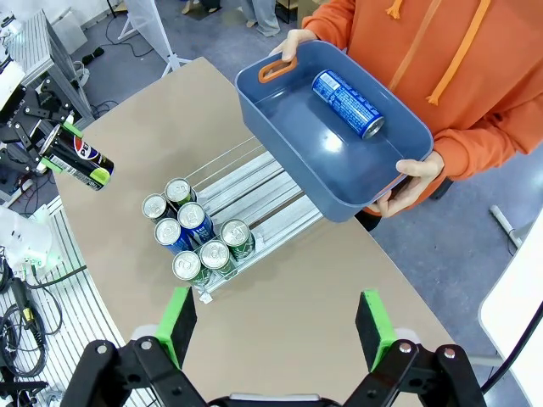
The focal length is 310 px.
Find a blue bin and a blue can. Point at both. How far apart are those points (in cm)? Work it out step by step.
Blue bin: pixel (344, 171), depth ≈ 49.4 cm
Blue can: pixel (170, 235), depth ≈ 53.3 cm
Difference across the image ≈ 32.2 cm
Depth difference = 53.3 - 49.4 = 3.9 cm
Straight-line distance = √(difference across the image² + depth difference²) = √(32.2² + 3.9²) = 32.4 cm
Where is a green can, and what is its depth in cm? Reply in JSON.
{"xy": [189, 270], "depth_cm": 50.9}
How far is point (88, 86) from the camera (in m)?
2.02
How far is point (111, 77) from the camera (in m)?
2.03
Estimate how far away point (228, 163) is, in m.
0.74
